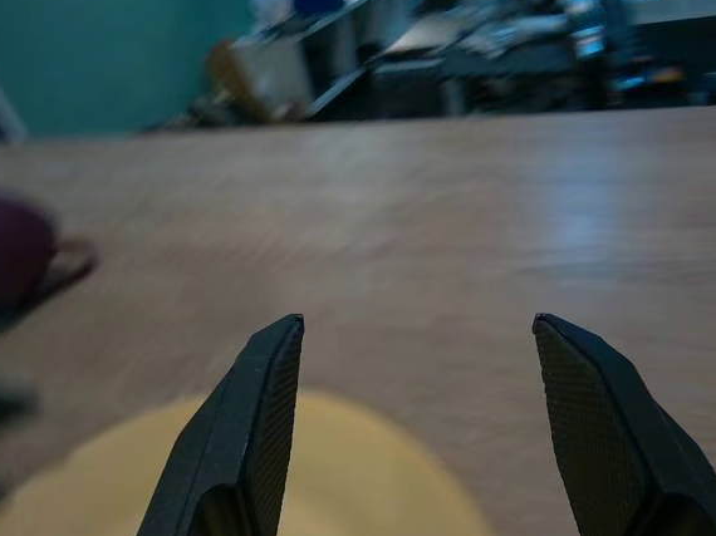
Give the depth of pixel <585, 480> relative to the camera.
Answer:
That's 8.3 cm.
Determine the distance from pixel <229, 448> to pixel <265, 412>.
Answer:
Straight line: 0.9 cm.
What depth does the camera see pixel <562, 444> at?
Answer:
Somewhere near 9.5 cm.
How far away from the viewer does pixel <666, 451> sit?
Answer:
Looks like 6.9 cm.
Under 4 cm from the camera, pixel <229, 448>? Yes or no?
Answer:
No
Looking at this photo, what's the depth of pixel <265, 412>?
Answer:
Roughly 7.7 cm from the viewpoint.
